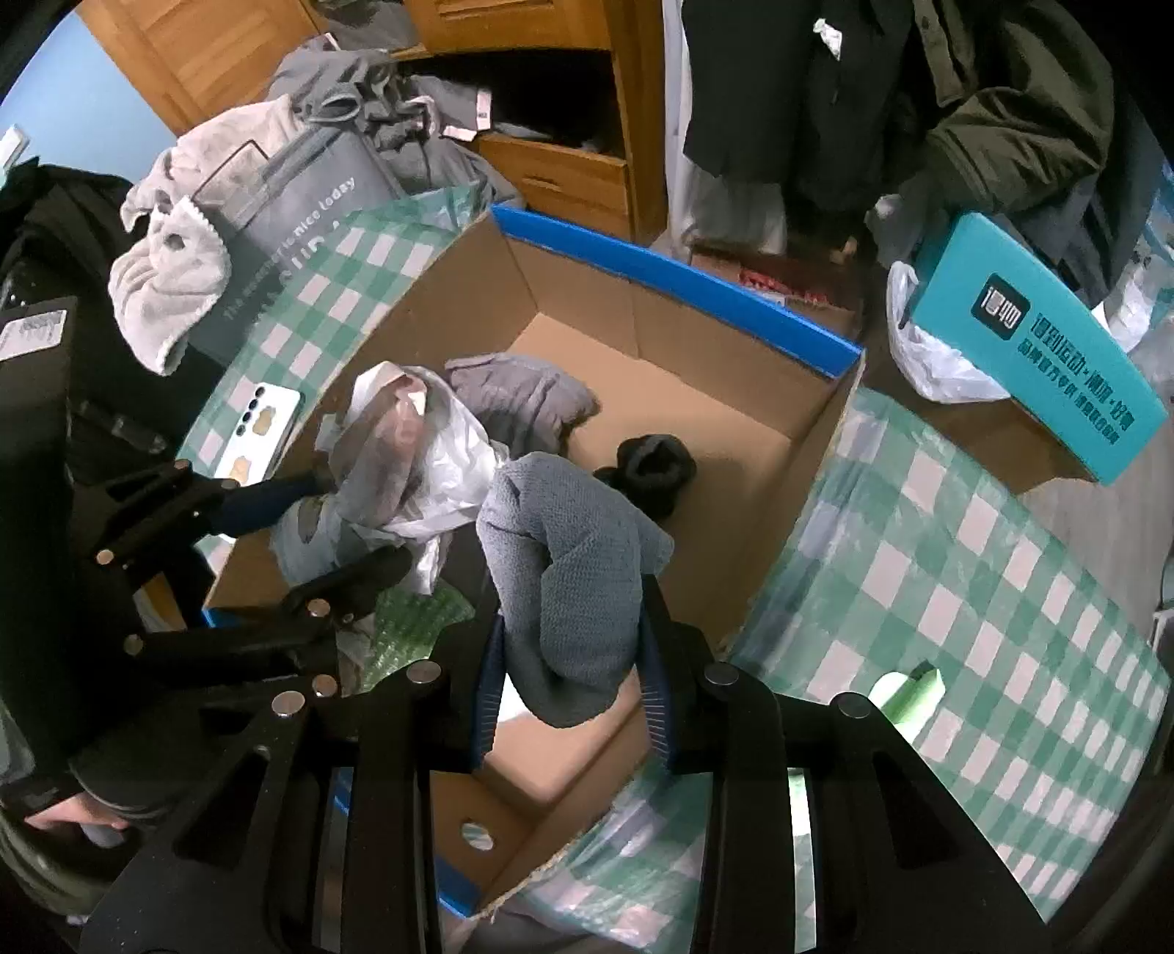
Q: Relative to the towel at pixel x=571, y=579, is the box at pixel x=682, y=279 closer to or farther from the camera?
A: farther
Q: Check this for me: is the towel at pixel x=571, y=579 narrower than 20 millimeters?
A: no
Q: To get the towel at pixel x=571, y=579 onto the box at pixel x=682, y=279, is the required image direction down or up?
A: up
